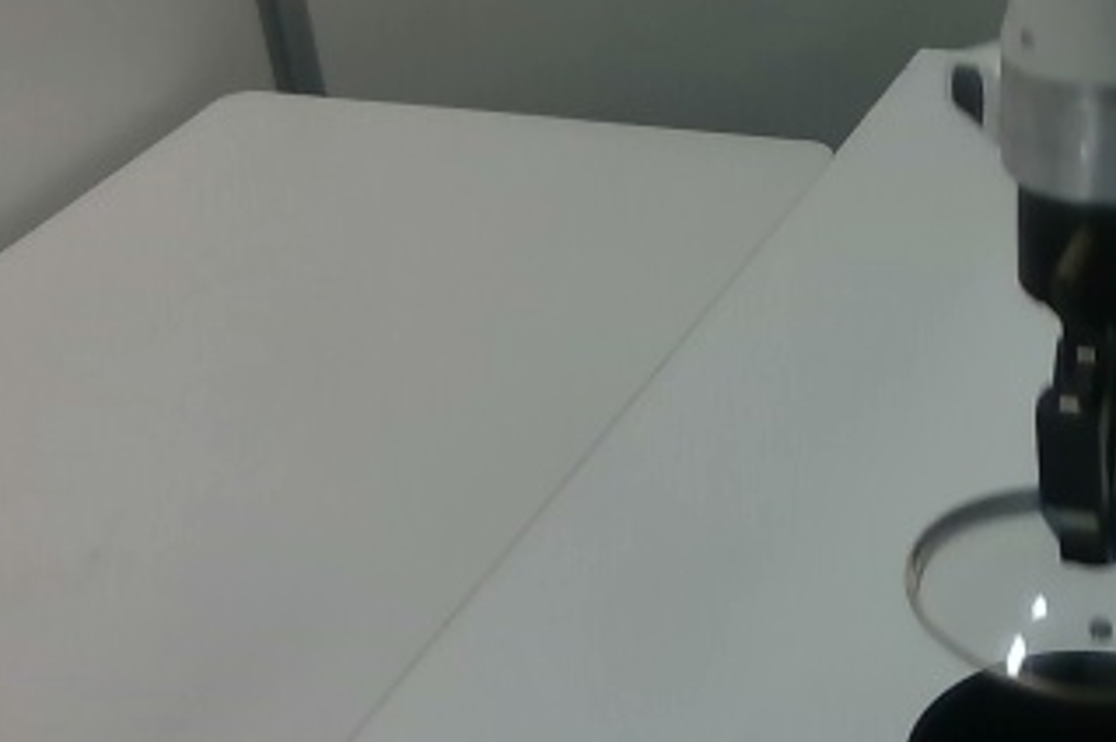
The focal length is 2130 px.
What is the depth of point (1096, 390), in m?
0.889
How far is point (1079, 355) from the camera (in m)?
0.882
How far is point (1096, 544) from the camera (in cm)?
93.7
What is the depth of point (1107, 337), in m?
0.876
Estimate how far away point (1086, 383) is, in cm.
87.3
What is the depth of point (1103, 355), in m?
0.876
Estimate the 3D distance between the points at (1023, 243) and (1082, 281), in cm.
3.3
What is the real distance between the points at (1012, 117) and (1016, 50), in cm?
2.7
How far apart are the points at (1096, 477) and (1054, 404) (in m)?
0.041
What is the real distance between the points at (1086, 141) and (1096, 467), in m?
0.136
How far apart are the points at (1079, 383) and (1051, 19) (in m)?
0.147
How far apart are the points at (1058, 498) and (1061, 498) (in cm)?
0.2
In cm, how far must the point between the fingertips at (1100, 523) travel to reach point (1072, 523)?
4.9
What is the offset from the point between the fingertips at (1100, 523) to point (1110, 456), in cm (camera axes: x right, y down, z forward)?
-0.5, -2.5, -6.3
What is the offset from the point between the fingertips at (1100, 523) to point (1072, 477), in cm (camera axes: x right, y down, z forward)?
-2.2, -1.6, -6.7
